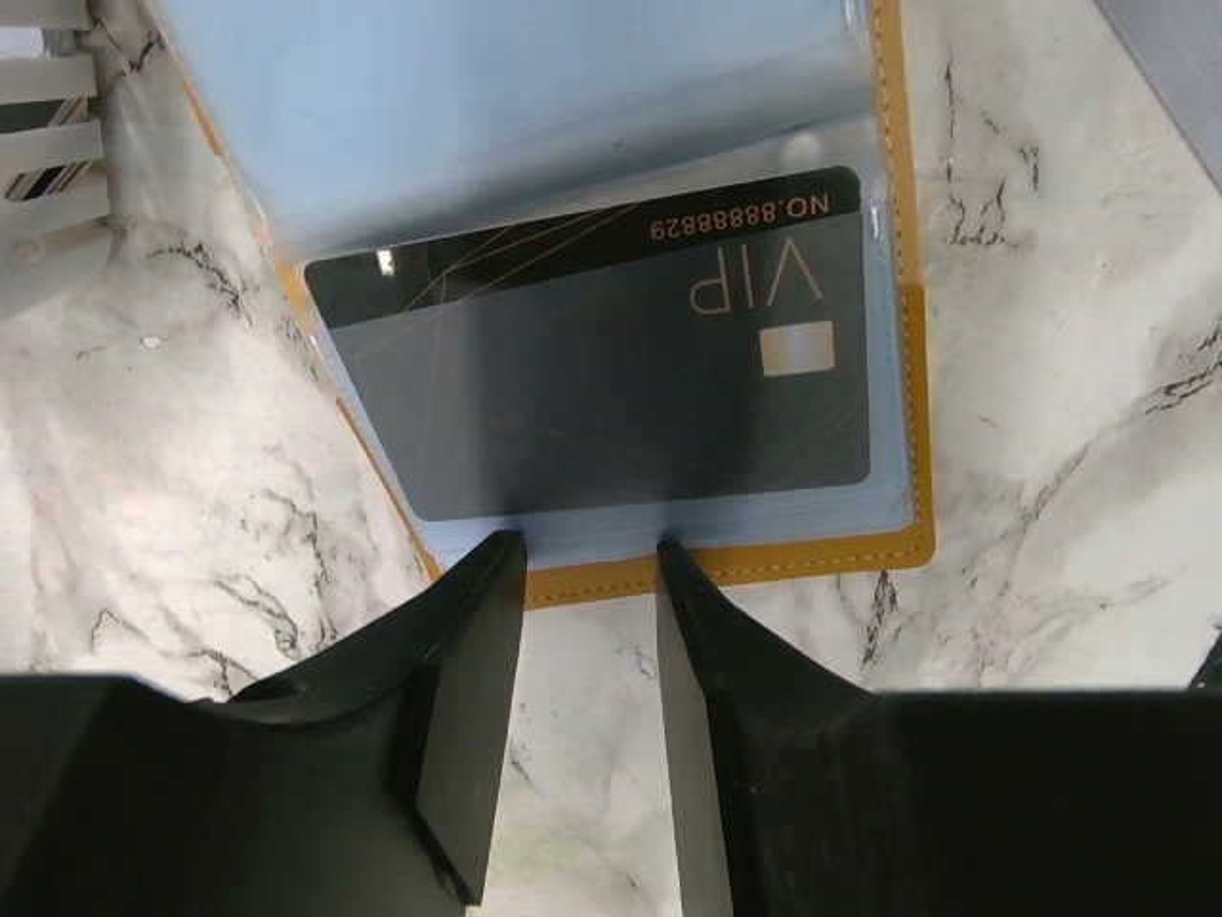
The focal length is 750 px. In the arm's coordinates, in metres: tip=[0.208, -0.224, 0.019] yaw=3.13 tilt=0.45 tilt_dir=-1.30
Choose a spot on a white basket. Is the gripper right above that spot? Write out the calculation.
White basket: pixel (52, 237)
Going straight down, the gripper lands at: (584, 559)
Error right in the picture ≈ -0.084 m
Error up in the picture ≈ 0.063 m
Picture right, in the arm's axes = (cos(yaw), sin(yaw)) = (cos(3.13), sin(3.13)) = (-1.000, 0.012)
Picture up, in the arm's axes = (-sin(yaw), cos(yaw)) = (-0.012, -1.000)
Move = error right * picture right + error up * picture up = -0.084 * (-1.000, 0.012) + 0.063 * (-0.012, -1.000) = (0.083, -0.064) m
New position = tip + move = (0.208, -0.224) + (0.083, -0.064) = (0.291, -0.288) m
Length of the move = sqrt(0.083^2 + (-0.064)^2) = 0.105 m
Lined up (within 0.02 m)? 0.105 >= 0.02, so no
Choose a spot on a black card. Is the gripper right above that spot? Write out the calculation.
Black card: pixel (663, 348)
Going straight down, the gripper lands at: (584, 559)
Error right in the picture ≈ 0.015 m
Error up in the picture ≈ 0.045 m
Picture right, in the arm's axes = (cos(yaw), sin(yaw)) = (cos(3.13), sin(3.13)) = (-1.000, 0.012)
Picture up, in the arm's axes = (-sin(yaw), cos(yaw)) = (-0.012, -1.000)
Move = error right * picture right + error up * picture up = 0.015 * (-1.000, 0.012) + 0.045 * (-0.012, -1.000) = (-0.016, -0.045) m
New position = tip + move = (0.208, -0.224) + (-0.016, -0.045) = (0.192, -0.269) m
Length of the move = sqrt((-0.016)^2 + (-0.045)^2) = 0.048 m
Lined up (within 0.02 m)? 0.048 >= 0.02, so no
